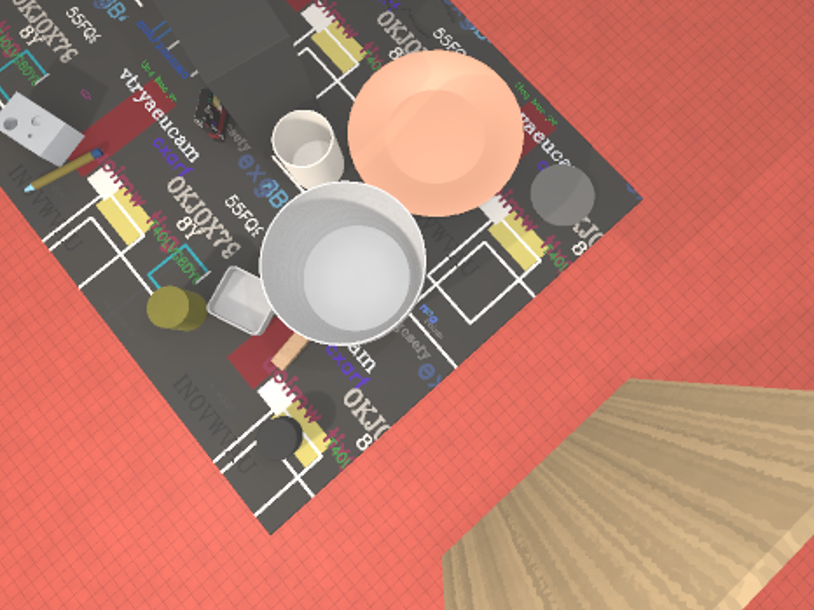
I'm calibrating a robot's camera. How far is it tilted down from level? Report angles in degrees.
approximately 84 degrees
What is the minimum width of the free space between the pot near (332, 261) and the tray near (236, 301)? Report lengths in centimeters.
approximately 2 cm
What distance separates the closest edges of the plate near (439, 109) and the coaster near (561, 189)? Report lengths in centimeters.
approximately 3 cm
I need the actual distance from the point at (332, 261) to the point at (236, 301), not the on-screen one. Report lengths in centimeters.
approximately 14 cm
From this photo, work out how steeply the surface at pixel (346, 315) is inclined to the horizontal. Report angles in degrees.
approximately 0 degrees
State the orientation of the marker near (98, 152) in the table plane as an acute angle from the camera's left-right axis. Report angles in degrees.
approximately 30 degrees
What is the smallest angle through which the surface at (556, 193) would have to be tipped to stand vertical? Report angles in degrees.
approximately 90 degrees
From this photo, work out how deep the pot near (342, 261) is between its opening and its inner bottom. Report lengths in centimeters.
approximately 13 cm
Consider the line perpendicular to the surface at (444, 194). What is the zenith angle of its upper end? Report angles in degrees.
approximately 20 degrees
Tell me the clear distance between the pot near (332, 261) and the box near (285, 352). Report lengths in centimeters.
approximately 2 cm
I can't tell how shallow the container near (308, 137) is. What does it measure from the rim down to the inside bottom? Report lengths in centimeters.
approximately 10 cm
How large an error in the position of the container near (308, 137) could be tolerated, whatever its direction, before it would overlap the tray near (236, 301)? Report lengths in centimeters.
approximately 14 cm
